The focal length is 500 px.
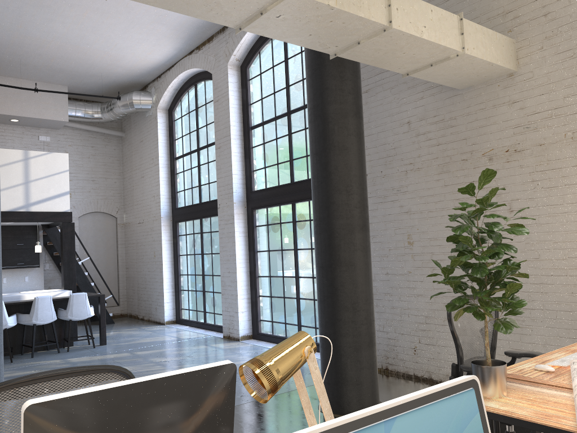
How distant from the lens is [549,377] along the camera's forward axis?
262 centimetres

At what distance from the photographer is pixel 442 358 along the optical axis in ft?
17.2

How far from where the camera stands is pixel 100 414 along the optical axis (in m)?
1.05

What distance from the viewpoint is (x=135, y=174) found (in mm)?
12055

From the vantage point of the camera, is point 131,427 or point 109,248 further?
point 109,248

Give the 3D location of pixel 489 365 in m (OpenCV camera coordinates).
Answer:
(0.96, 0.67, 2.38)

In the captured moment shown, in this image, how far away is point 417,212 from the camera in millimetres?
5460

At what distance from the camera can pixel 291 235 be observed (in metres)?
7.76

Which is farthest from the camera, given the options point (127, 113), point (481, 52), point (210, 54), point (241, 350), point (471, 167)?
point (127, 113)

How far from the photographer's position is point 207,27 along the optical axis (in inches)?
344

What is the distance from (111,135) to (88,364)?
7192mm

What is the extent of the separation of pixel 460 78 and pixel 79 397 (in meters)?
4.51

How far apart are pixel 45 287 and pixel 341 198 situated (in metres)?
9.40

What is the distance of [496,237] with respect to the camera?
2.40 meters

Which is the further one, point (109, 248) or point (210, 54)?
point (109, 248)

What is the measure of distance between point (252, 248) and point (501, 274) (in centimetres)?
634

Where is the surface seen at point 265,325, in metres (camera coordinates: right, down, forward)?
(-0.39, 1.68, 8.34)

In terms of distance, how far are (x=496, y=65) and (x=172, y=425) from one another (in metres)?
4.26

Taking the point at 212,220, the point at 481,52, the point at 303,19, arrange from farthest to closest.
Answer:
1. the point at 212,220
2. the point at 481,52
3. the point at 303,19

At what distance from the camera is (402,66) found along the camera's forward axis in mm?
4277

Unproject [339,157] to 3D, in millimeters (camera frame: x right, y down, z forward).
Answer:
(460, -601, 4511)

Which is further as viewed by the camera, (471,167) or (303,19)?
(471,167)

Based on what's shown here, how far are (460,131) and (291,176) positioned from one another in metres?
3.16
